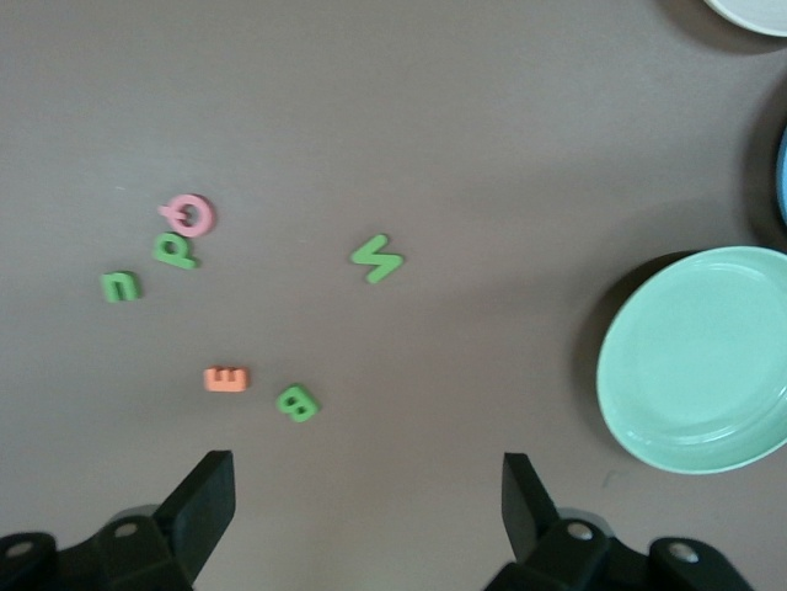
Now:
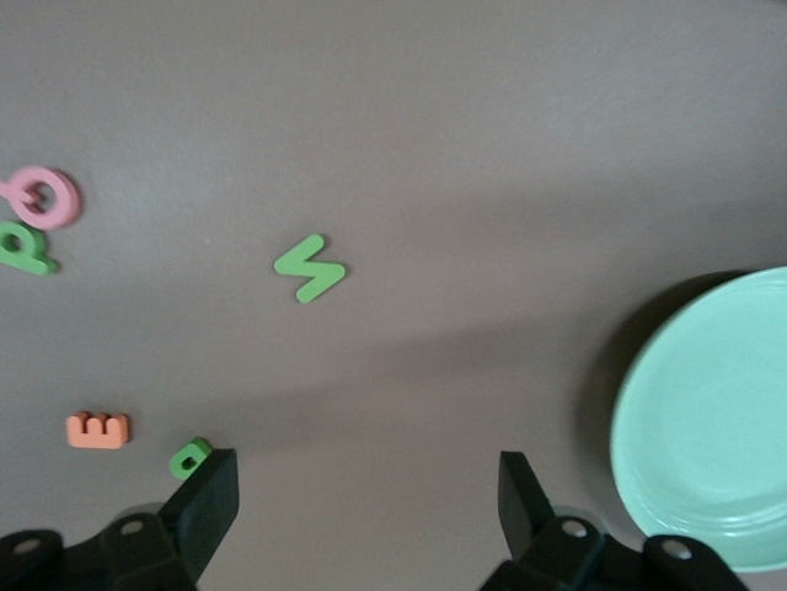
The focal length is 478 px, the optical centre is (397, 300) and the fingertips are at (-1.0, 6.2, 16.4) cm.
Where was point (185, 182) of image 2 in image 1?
[285, 199]
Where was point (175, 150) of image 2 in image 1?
[277, 176]
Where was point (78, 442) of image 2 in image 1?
[212, 387]
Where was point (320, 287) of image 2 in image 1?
[384, 272]
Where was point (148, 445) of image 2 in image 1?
[261, 389]
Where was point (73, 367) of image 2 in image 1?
[208, 334]
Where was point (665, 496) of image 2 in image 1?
[641, 422]
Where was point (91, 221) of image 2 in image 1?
[222, 229]
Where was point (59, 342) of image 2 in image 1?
[200, 316]
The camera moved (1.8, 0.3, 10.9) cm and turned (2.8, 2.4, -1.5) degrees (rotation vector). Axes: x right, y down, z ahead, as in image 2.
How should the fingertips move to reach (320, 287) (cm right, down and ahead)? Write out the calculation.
In image 1: (384, 272)
Lens distortion: small
Without the rotation = (384, 272) rotated by (-2.8, -2.4, 1.5) degrees = (364, 295)
Disparity in x = 364 − 320 = 44 px
Pixels from centre = 364 − 397 = -33 px
Depth = (focal length × move right − pixels from centre × move ahead) ÷ disparity = (478 × 1.8 − (-33) × 10.9) ÷ 44 = (860.4 − (-359.7)) ÷ 44 = 1220.1 ÷ 44 = 27.7 cm
Right of the camera = (x − centre x) × depth ÷ focal length = (320 − 397) × 27.7 ÷ 478 = -4.5 cm
Down from the camera = (y − centre y) × depth ÷ focal length = (287 − 300) × 27.7 ÷ 478 = -0.8 cm
From the fingertips = (right, down, depth) − fingertips = (-4.5, -0.8, 27.7) − (-1.0, 6.2, 16.4) = (-3.5, -7.0, 11.3) cm
Would the fingertips close on that exact spot? no
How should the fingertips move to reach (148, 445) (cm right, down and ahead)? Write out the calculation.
In image 1: (261, 389)
Lens distortion: small
Without the rotation = (261, 389) rotated by (-2.8, -2.4, 1.5) degrees = (235, 411)
Disparity in x = 235 − 148 = 87 px
Pixels from centre = 235 − 397 = -162 px
Depth = (focal length × move right − pixels from centre × move ahead) ÷ disparity = (478 × 1.8 − (-162) × 10.9) ÷ 87 = (860.4 − (-1765.8)) ÷ 87 = 2626.2 ÷ 87 = 30.2 cm
Right of the camera ≈ -15.9 cm
Down from the camera ≈ 9.2 cm
From the fingertips = (right, down, depth) − fingertips = (-15.9, 9.2, 30.2) − (-1.0, 6.2, 16.4) = (-14.9, 3.0, 13.8) cm
Would the fingertips close on that exact spot? no
